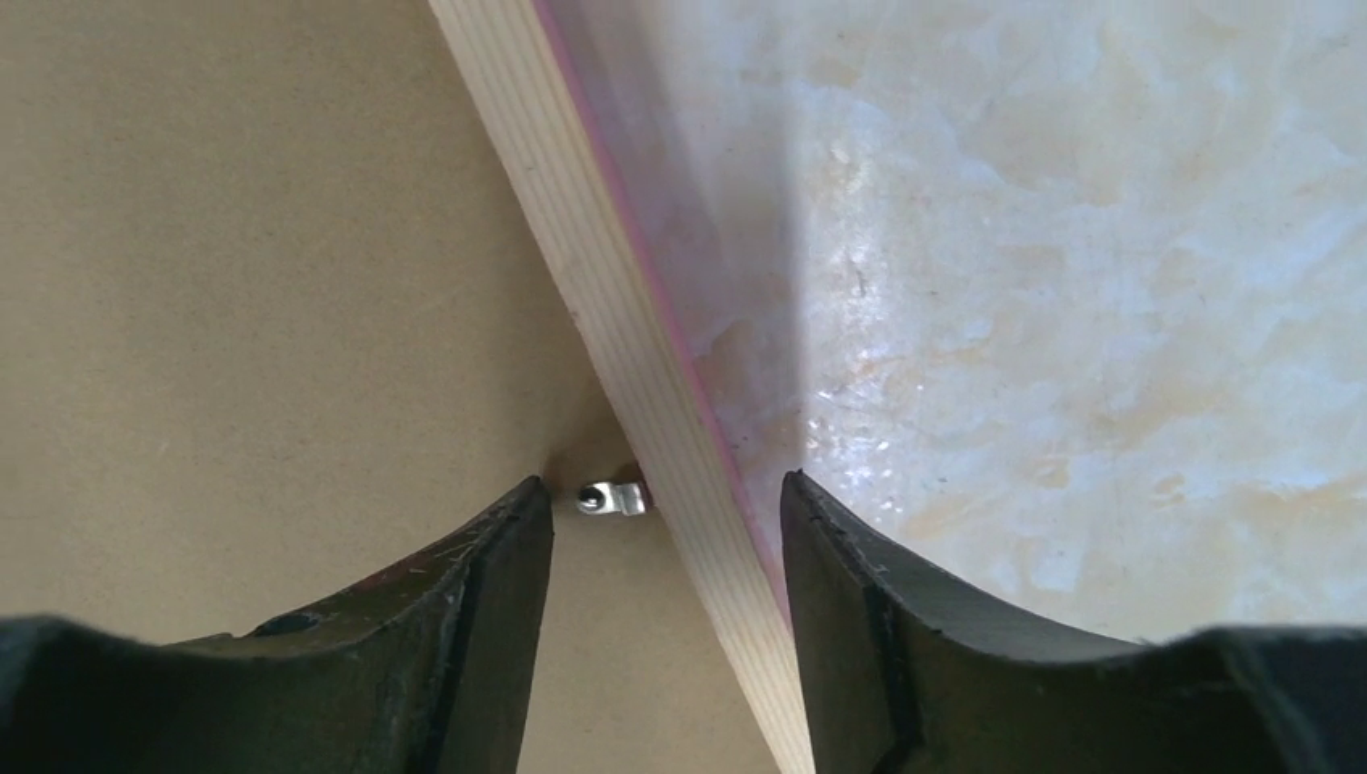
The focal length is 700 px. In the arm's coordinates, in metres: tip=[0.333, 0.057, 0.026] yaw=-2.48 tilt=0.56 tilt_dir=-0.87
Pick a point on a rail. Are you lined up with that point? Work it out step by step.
Rail: pixel (566, 212)
Spot straight below the gripper: (667, 469)
Offset right in the image ≈ -0.020 m
Offset up in the image ≈ 0.057 m
Image right, in the arm's axes = (cos(yaw), sin(yaw)) = (cos(-2.48), sin(-2.48)) = (-0.789, -0.614)
Image up, in the arm's axes = (-sin(yaw), cos(yaw)) = (0.614, -0.789)
Move = offset right × image right + offset up × image up = -0.020 × (-0.789, -0.614) + 0.057 × (0.614, -0.789) = (0.051, -0.033) m
Goal = tip + move = (0.333, 0.057) + (0.051, -0.033) = (0.384, 0.024) m
Length of the move = √(0.051² + (-0.033)²) = 0.061 m
Lined up (within 0.02 m)? 0.061 ≥ 0.02, so no
